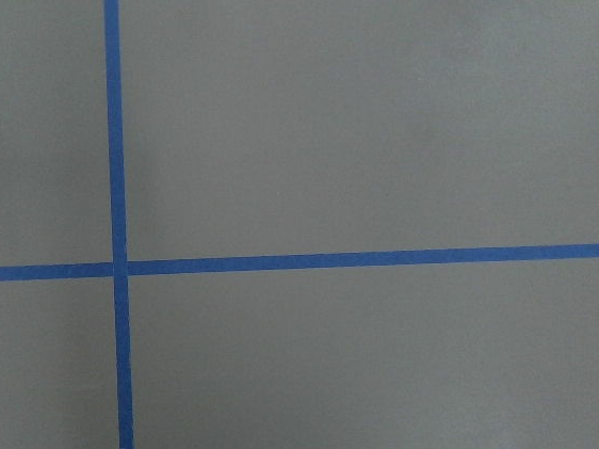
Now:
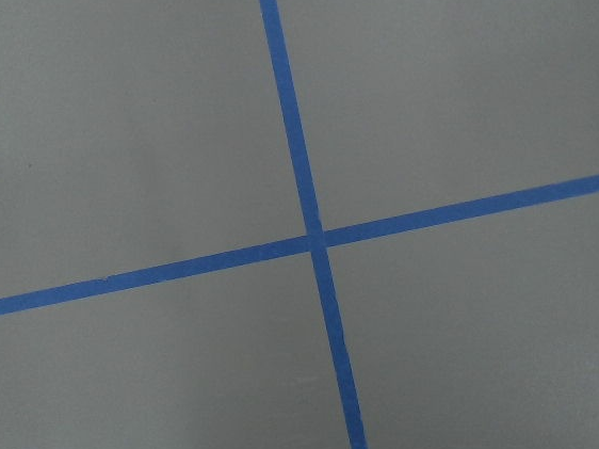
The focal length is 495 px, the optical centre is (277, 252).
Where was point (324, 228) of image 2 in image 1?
[128, 259]
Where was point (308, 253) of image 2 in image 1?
[111, 277]
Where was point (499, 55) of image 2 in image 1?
[296, 142]
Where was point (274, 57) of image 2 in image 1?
[110, 107]
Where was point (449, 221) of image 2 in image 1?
[234, 270]
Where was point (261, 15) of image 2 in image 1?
[105, 71]
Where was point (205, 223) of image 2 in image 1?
[25, 237]
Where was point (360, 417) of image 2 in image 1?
[132, 426]
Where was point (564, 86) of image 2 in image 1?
[344, 177]
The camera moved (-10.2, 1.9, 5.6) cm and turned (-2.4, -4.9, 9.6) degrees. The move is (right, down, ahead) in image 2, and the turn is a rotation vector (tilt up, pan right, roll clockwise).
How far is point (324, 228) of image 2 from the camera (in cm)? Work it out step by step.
In image 1: (128, 259)
Lens distortion: small
Corrected for the turn = (128, 259) rotated by (2.4, 4.9, -9.6) degrees = (174, 259)
Disparity in x = 174 − 324 = -150 px
Pixels from centre = 174 − 277 = -103 px
Depth = (focal length × move right − pixels from centre × move ahead) ÷ disparity = (495 × (-10.2) − (-103) × 5.6) ÷ (-150) = (-5049 − (-576.8)) ÷ (-150) = -4472.2 ÷ (-150) = 29.8 cm
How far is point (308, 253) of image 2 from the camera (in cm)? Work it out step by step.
In image 1: (111, 277)
Lens distortion: small
Corrected for the turn = (111, 277) rotated by (2.4, 4.9, -9.6) degrees = (162, 279)
Disparity in x = 162 − 308 = -146 px
Pixels from centre = 162 − 277 = -115 px
Depth = (focal length × move right − pixels from centre × move ahead) ÷ disparity = (495 × (-10.2) − (-115) × 5.6) ÷ (-146) = (-5049 − (-644)) ÷ (-146) = -4405 ÷ (-146) = 30.2 cm
